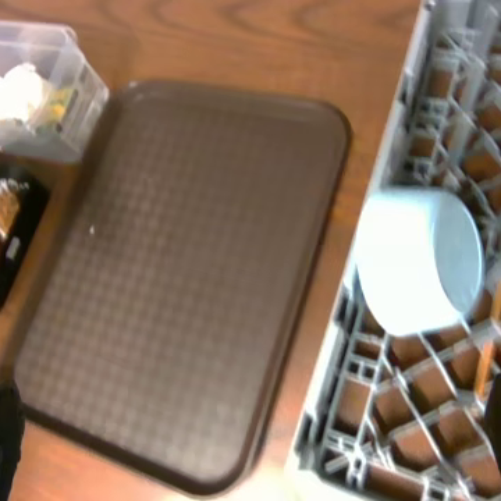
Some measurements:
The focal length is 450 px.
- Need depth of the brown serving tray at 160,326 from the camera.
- 18.4in.
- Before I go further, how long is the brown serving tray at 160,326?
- 16.2in.
